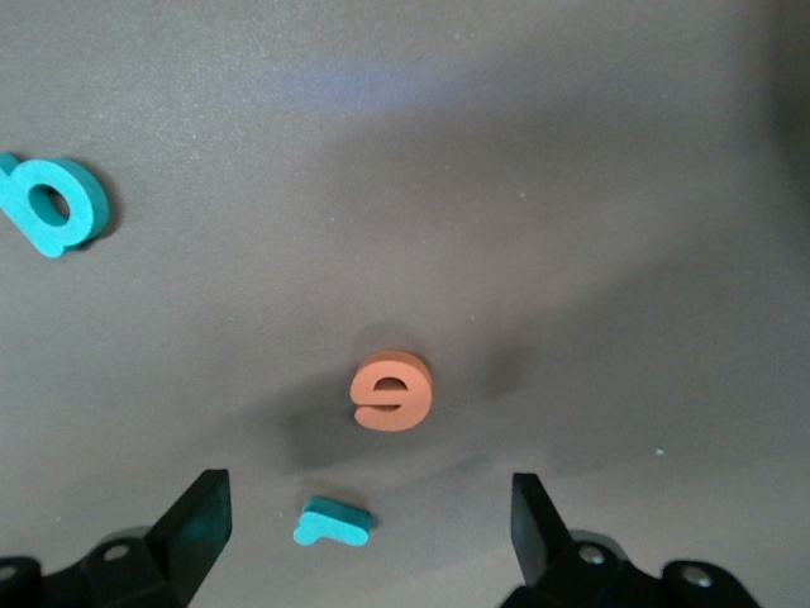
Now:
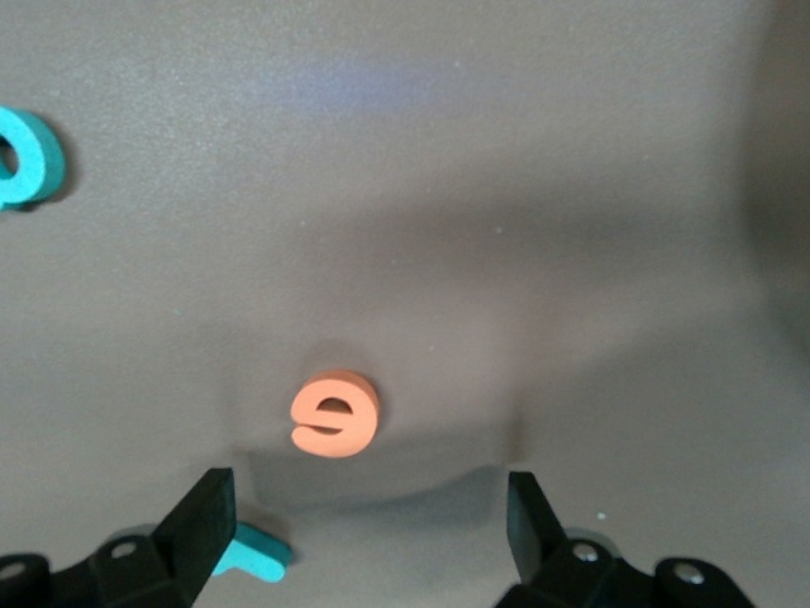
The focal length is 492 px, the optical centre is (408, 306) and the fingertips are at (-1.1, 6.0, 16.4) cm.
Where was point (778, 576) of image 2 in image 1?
out of view
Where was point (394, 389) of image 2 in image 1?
[442, 360]
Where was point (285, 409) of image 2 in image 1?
[344, 393]
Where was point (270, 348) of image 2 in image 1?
[321, 340]
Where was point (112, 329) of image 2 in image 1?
[177, 343]
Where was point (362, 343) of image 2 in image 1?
[406, 322]
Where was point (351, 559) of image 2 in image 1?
[426, 517]
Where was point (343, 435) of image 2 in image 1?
[402, 410]
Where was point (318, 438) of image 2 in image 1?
[379, 416]
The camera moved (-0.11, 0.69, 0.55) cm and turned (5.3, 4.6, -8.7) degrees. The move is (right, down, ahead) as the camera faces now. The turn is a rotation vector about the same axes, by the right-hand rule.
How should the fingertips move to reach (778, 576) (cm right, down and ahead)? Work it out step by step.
In image 1: out of view, so can't triangulate
Depth: about 16.4 cm
Right of the camera: about 12.5 cm
Down from the camera: about 9.1 cm
From the fingertips = (right, down, depth) - fingertips = (12.5, 9.1, 16.4) - (-1.1, 6.0, 16.4) = (13.6, 3.1, 0.0) cm
Between the fingers? no
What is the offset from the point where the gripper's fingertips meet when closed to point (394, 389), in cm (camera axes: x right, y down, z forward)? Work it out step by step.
In image 1: (442, 360)
Lens distortion: small
With the camera's turn undone = (442, 360) rotated by (-5.3, -4.6, 8.7) degrees = (391, 408)
Parallax in y = 408 - 389 = 19 px
Pixels from centre = 408 - 306 = 102 px
Depth = (focal length * move down - pixels from centre * move ahead) / parallax = (492 * 0.69 - 102 * 0.55) / 19 = (339.48 - 56.1) / 19 = 283.38 / 19 = 14.9 cm
Right of the camera = (x - centre x) * depth / focal length = (394 - 408) * 14.9 / 492 = -0.4 cm
Down from the camera = (y - centre y) * depth / focal length = (389 - 306) * 14.9 / 492 = 2.5 cm
From the fingertips = (right, down, depth) - fingertips = (-0.4, 2.5, 14.9) - (-1.1, 6.0, 16.4) = (0.7, -3.5, -1.5) cm
Between the fingers? no
